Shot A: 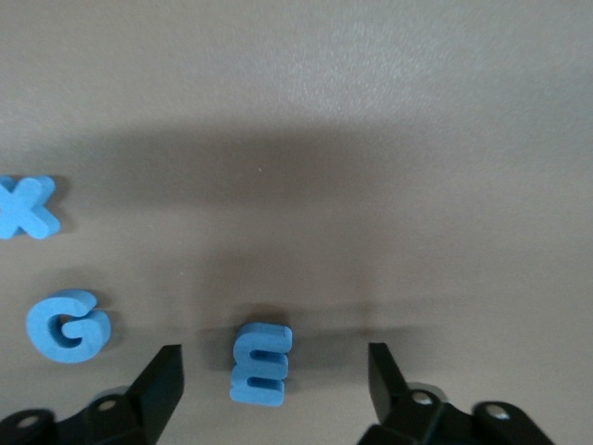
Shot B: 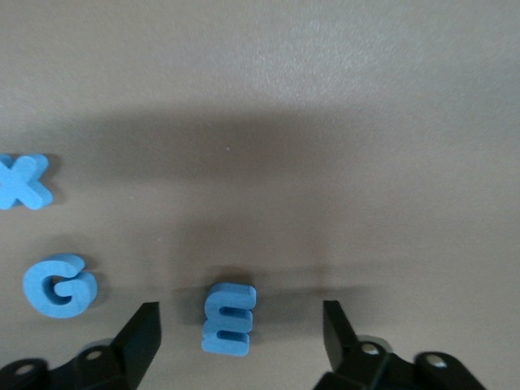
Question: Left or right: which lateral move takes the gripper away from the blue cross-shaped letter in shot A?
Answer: Right.

